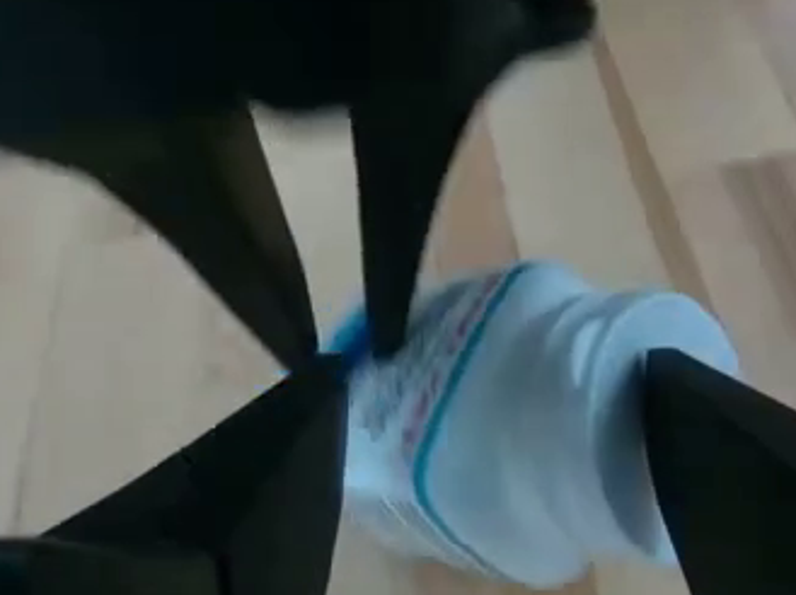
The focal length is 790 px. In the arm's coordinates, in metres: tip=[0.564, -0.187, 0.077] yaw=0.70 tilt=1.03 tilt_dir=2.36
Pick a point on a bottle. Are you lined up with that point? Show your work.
Bottle: at (509, 412)
Where the gripper would land if lowered straight down: (494, 425)
Offset right in the picture ≈ 0.002 m
Offset up in the picture ≈ 0.001 m
Picture right, in the arm's axes = (cos(yaw), sin(yaw)) = (cos(0.70), sin(0.70)) = (0.765, 0.644)
Picture up, in the arm's axes = (-sin(yaw), cos(yaw)) = (-0.644, 0.765)
Move = offset right × picture right + offset up × picture up = 0.002 × (0.765, 0.644) + 0.001 × (-0.644, 0.765) = (0.001, 0.002) m
Goal = tip + move = (0.564, -0.187) + (0.001, 0.002) = (0.565, -0.185) m
Length of the move = √(0.001² + 0.002²) = 0.002 m
Lined up (within 0.02 m)? 0.002 < 0.02, so yes
